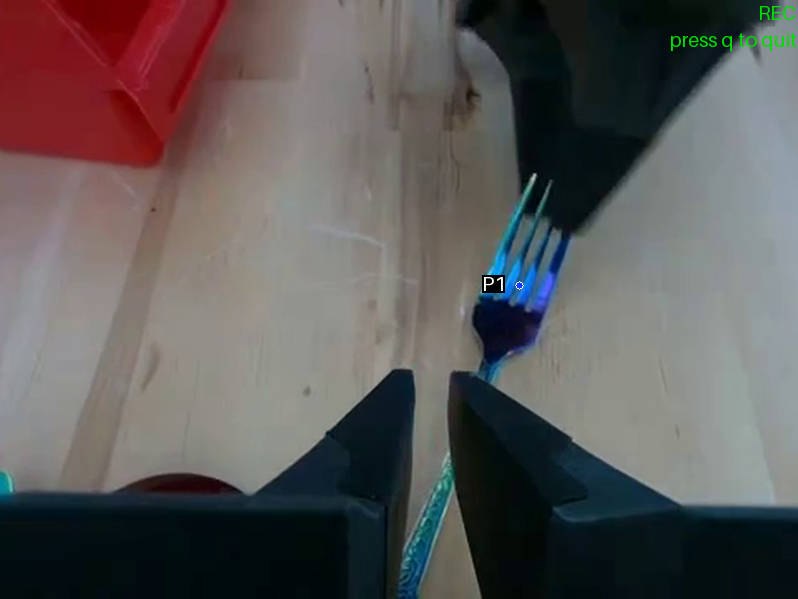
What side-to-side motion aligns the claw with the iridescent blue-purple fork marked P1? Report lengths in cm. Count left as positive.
-4.0

